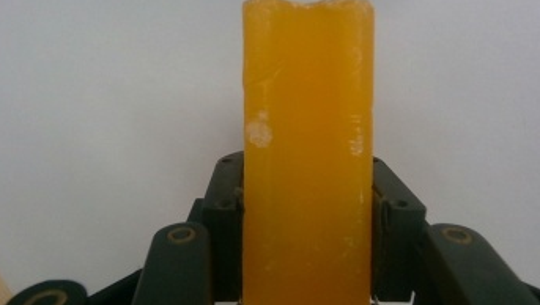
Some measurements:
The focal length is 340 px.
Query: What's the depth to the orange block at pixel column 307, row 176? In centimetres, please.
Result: 8.2 centimetres, roughly.
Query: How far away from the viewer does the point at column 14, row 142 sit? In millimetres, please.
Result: It's 184 millimetres away.
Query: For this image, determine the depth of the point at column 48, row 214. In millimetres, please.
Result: The point at column 48, row 214 sits about 176 millimetres away.
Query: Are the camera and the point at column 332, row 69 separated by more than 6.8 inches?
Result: nope
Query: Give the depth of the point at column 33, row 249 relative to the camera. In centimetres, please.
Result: Around 17.2 centimetres.
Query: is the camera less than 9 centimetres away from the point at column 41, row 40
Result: nope
